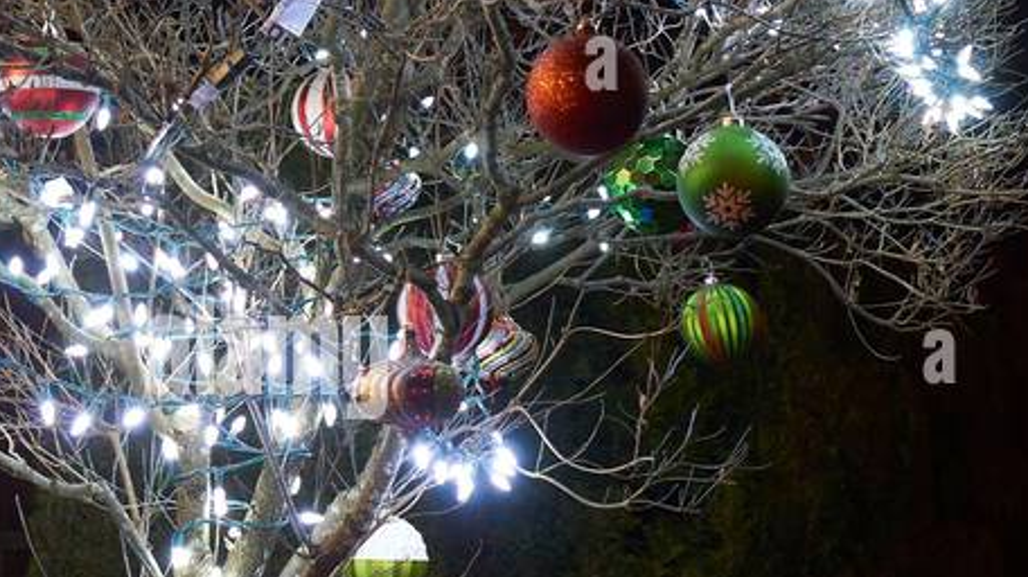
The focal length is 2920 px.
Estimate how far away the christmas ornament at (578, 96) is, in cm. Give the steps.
Opposite edges: (587, 31), (588, 162)
Physical size: about 26.1 cm
Apparent size = sqrt((588 - 587)^2 + (162 - 31)^2) = 131 px
Distance from the camera = focal length * physical size / apparent size = 2920 * 26.1 / 131 = 581.8 cm
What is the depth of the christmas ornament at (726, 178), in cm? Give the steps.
Opposite edges: (675, 178), (791, 178)
Physical size: about 24.0 cm
Apparent size = 791 - 675 = 116 px
Distance from the camera = focal length * physical size / apparent size = 2920 * 24.0 / 116 = 604.1 cm
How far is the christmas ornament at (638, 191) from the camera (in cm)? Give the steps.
Opposite edges: (657, 135), (657, 235)
Physical size: about 23.5 cm
Apparent size = 235 - 135 = 100 px
Distance from the camera = focal length * physical size / apparent size = 2920 * 23.5 / 100 = 686.2 cm
